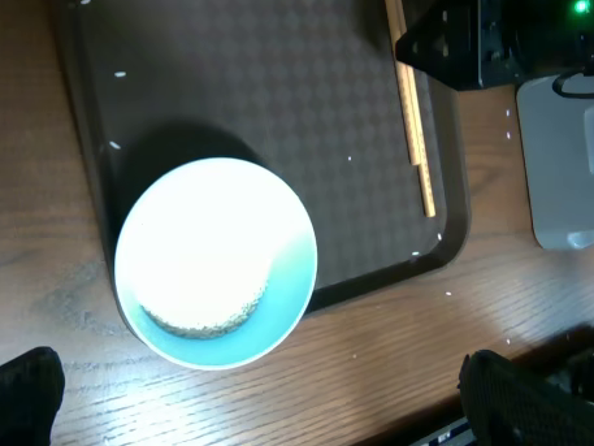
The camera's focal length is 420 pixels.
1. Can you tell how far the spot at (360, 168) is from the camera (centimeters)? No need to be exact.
That's 34 centimeters.
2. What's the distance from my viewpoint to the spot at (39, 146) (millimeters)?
Its depth is about 231 millimeters.
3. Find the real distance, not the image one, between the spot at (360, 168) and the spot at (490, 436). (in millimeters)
Roughly 266 millimeters.
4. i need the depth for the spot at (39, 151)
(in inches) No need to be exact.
It's roughly 9 inches from the lens.
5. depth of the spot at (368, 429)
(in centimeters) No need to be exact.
The spot at (368, 429) sits about 35 centimeters away.
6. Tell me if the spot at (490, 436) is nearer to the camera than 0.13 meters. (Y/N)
Y
